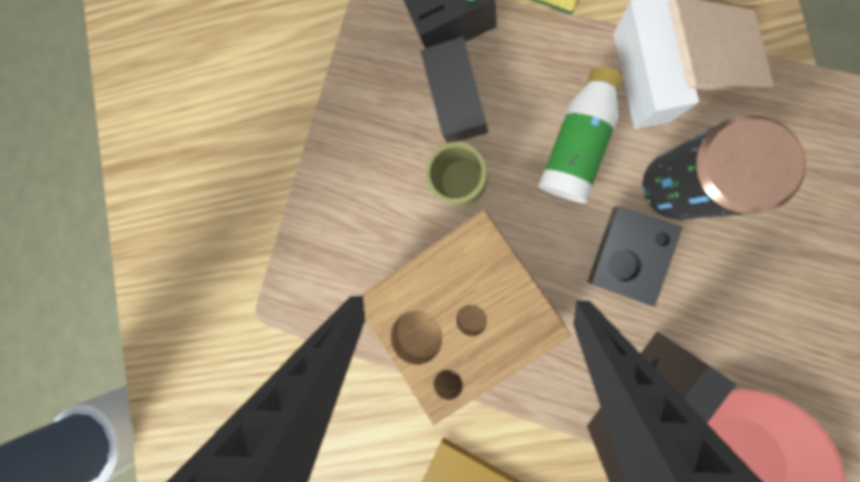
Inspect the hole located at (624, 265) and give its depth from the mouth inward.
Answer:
Approximately 16 millimeters
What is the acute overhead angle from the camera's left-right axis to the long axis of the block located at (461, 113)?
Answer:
Approximately 76°
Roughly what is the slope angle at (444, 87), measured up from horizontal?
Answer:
Approximately 0°
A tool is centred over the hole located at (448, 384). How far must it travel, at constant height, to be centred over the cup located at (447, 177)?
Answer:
Approximately 180 millimeters
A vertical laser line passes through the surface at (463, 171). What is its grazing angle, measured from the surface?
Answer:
Approximately 90°
